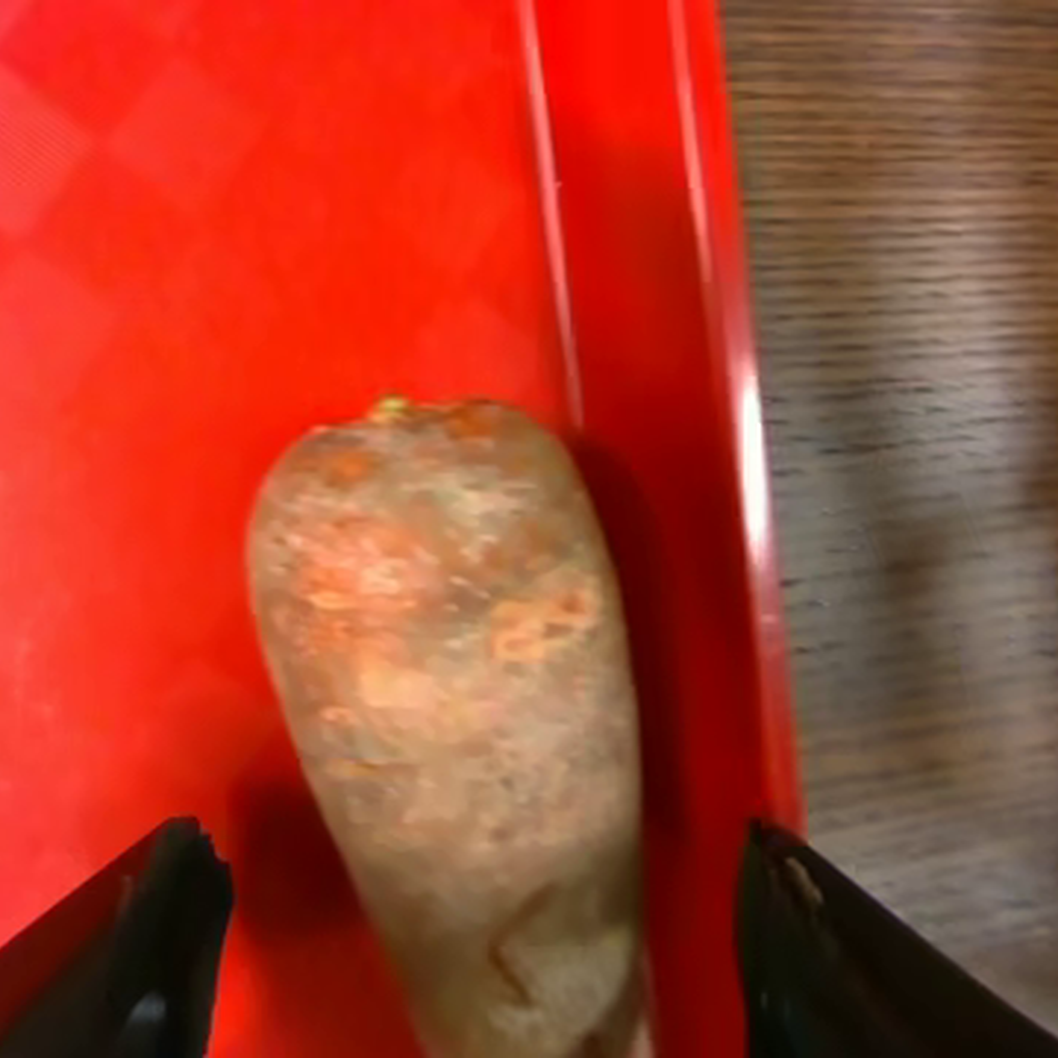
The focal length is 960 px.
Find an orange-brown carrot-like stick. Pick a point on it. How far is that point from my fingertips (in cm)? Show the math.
Where the fingertips would meet: pixel (471, 869), depth ≈ 9.5 cm
Orange-brown carrot-like stick: pixel (454, 706), depth ≈ 7.4 cm
Ahead = object depth - fingertip depth = 7.4 - 9.5 = -2.1 cm
Right of the fingertips ≈ -0.1 cm
Down from the fingertips ≈ -2.0 cm
Straight-line distance = sqrt(ahead^2 + right^2 + down^2) = sqrt((-2.1)^2 + (-0.1)^2 + (-2.0)^2) = 2.9 cm
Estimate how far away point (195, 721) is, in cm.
10.1
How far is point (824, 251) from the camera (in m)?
0.12
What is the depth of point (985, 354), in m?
0.13
